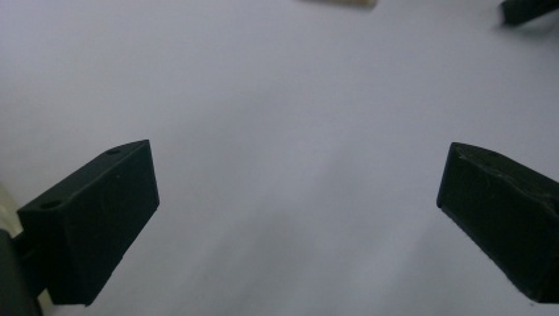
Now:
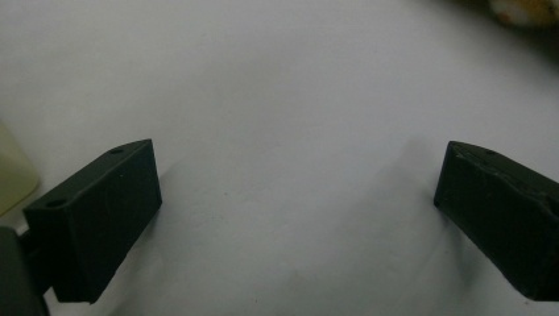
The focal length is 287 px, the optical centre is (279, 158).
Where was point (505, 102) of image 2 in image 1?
[414, 185]
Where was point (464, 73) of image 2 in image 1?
[384, 164]
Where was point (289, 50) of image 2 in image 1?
[253, 156]
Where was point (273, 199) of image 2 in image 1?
[243, 279]
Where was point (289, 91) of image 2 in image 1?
[253, 190]
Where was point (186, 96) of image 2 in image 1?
[177, 200]
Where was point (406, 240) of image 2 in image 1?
[340, 304]
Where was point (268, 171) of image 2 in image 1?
[239, 257]
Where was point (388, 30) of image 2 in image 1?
[327, 133]
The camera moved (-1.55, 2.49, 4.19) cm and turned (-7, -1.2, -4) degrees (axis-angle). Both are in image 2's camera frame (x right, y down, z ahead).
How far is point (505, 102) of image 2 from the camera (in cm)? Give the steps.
Same point in image 1: (414, 185)
Lens distortion: small
Without the rotation = (414, 185) rotated by (7, 1.2, 4) degrees = (420, 160)
Disparity in x = 420 − 505 = -85 px
Pixels from centre = 420 − 279 = 141 px
Depth = (focal length × move right − pixels from centre × move ahead) / disparity = (287 × (-1.55) − 141 × 4.19) / (-85) = (-444.85 − 590.79) / (-85) = -1035.64 / (-85) = 12.2 cm
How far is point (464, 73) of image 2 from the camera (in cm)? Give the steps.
Same point in image 1: (384, 164)
Lens distortion: small
Without the rotation = (384, 164) rotated by (7, 1.2, 4) degrees = (392, 136)
Disparity in x = 392 − 464 = -72 px
Pixels from centre = 392 − 279 = 113 px
Depth = (focal length × move right − pixels from centre × move ahead) / disparity = (287 × (-1.55) − 113 × 4.19) / (-72) = (-444.85 − 473.47) / (-72) = -918.32 / (-72) = 12.8 cm
